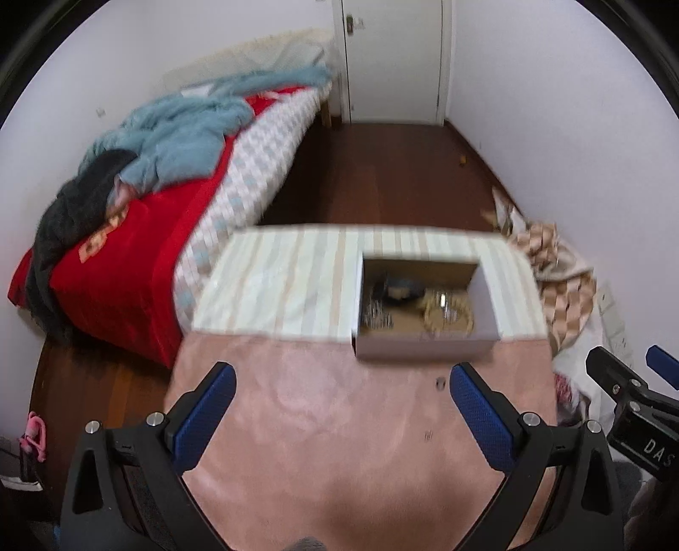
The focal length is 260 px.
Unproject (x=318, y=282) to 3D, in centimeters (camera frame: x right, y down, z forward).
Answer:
(-3.5, -0.8, 40.4)

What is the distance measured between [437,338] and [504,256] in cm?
26.0

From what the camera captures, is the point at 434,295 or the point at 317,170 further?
the point at 317,170

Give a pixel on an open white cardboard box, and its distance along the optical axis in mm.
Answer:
(425, 350), 297 mm

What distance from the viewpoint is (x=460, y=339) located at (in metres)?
0.268

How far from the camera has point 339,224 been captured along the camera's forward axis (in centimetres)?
113.8

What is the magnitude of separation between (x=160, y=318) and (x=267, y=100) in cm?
118.0

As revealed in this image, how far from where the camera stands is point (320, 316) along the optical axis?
1.211 feet

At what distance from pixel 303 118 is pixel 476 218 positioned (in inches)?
37.44

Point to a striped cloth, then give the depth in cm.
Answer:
[289, 280], 40.9 cm

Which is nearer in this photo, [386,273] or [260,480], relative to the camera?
[260,480]

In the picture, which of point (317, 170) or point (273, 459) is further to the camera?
point (317, 170)

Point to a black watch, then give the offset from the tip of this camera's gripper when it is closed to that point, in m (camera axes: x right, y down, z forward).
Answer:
(401,290), offset (0.077, -0.031, 0.197)

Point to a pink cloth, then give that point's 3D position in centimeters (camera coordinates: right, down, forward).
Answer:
(331, 445), at (-1.2, 18.6, 26.6)

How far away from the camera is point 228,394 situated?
0.313 ft

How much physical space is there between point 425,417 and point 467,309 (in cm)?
16.9

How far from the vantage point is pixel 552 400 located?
25.9cm

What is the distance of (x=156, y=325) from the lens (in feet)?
1.367

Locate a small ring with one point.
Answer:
(439,384)

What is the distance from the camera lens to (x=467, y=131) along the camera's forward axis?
1.520 meters

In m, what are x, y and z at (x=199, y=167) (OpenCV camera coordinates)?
(-0.367, -0.312, 0.548)

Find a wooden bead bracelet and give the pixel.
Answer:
[450, 316]

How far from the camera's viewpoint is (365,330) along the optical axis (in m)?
0.351
